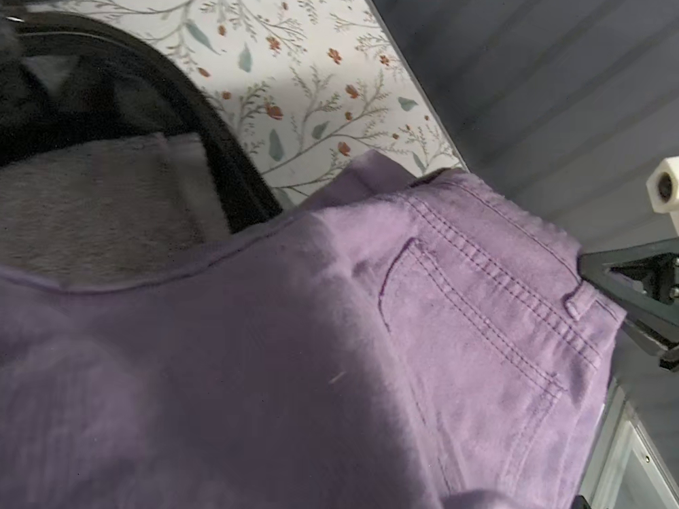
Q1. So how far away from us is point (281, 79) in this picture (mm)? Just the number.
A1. 503

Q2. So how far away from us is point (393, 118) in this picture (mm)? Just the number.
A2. 567

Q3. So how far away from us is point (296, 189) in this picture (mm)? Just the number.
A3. 466

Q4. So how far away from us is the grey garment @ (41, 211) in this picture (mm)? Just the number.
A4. 289

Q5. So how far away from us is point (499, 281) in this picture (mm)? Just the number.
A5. 259

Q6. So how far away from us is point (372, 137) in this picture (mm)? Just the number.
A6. 539

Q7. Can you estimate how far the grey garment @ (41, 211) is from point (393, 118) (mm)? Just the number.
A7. 376

